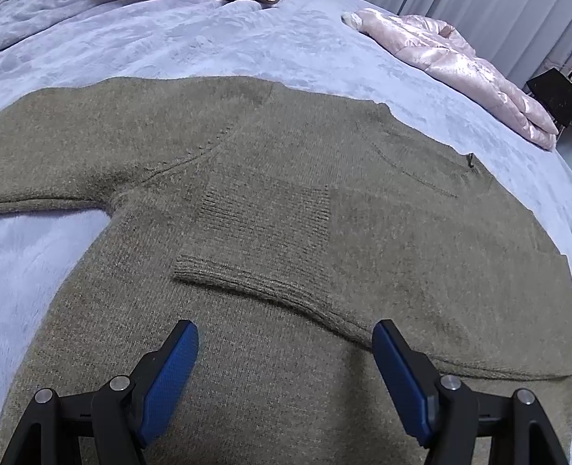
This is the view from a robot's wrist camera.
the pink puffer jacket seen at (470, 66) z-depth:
44.8 cm
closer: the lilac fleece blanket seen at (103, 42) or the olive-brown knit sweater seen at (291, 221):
the olive-brown knit sweater
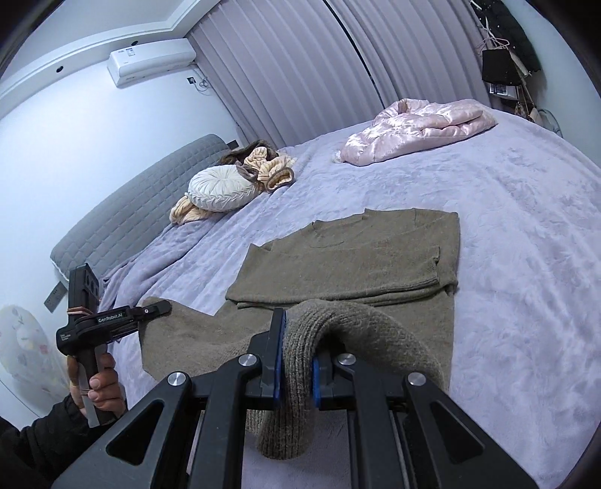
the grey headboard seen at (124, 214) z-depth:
111.4 cm
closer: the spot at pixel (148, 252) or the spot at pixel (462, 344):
the spot at pixel (462, 344)
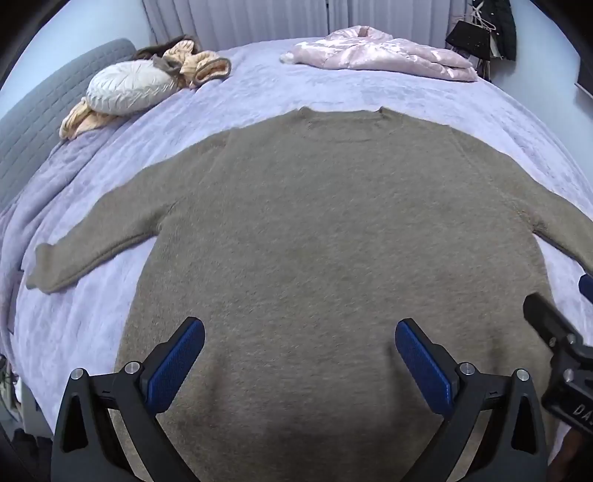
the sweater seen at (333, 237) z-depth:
17.7 cm
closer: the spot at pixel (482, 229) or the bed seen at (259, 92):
the spot at pixel (482, 229)
